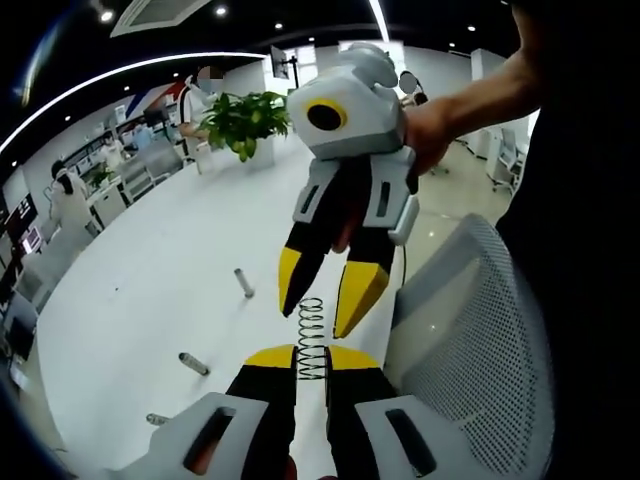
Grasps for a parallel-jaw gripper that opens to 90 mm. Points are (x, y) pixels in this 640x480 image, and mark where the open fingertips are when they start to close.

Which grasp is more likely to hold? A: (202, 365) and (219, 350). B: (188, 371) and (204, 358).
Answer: B

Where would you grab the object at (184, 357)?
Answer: [[185, 369], [207, 359]]

